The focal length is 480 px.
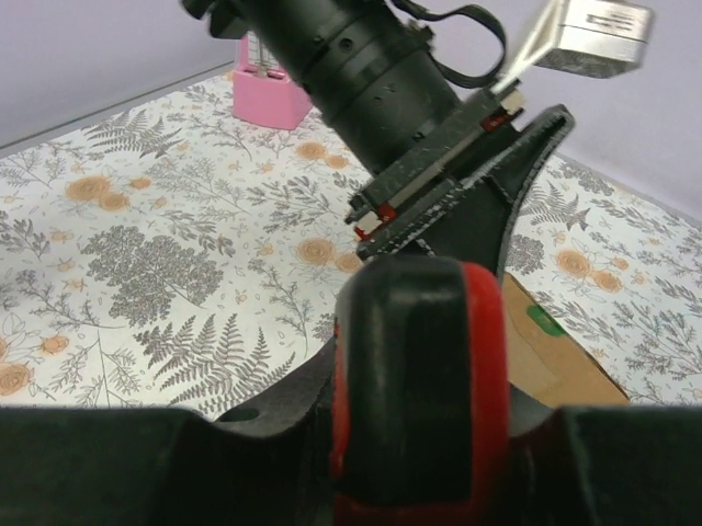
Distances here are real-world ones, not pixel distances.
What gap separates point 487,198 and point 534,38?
0.07 metres

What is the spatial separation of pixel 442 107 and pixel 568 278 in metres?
0.36

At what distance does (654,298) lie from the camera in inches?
19.00

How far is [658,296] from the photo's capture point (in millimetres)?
486

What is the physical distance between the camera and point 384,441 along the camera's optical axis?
60mm

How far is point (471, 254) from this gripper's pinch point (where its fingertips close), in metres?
0.07

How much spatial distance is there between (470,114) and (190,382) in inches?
12.99

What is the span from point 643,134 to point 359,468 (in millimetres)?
684

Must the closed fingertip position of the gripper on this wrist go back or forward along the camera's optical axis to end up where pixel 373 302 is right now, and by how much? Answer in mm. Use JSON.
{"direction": "back", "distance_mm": 85}

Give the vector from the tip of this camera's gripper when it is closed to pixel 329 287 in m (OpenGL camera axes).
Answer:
(-0.034, -0.005, -0.336)

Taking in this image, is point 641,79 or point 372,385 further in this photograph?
point 641,79

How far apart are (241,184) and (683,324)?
51.9 cm

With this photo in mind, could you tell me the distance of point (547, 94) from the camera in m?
0.65

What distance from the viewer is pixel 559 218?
565 mm

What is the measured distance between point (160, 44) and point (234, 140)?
0.27 metres

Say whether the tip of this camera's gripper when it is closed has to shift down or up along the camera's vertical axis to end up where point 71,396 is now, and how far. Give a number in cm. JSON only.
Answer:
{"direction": "down", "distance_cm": 8.8}

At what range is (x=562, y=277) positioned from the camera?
0.50 meters

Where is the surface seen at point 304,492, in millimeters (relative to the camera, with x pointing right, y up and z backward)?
(-6, -31, -65)

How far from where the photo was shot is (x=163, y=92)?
730mm

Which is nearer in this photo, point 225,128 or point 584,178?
point 584,178

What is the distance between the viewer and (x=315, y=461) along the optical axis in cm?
7.2

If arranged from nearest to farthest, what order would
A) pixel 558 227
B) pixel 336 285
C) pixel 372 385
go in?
pixel 372 385
pixel 336 285
pixel 558 227

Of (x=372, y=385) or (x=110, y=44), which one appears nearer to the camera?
(x=372, y=385)

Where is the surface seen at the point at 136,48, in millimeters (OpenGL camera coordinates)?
(-325, 327, -757)

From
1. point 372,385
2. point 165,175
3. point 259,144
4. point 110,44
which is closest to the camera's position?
point 372,385

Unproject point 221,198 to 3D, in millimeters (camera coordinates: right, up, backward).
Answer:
(-150, 75, -570)

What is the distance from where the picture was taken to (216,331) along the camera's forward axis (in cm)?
44.8
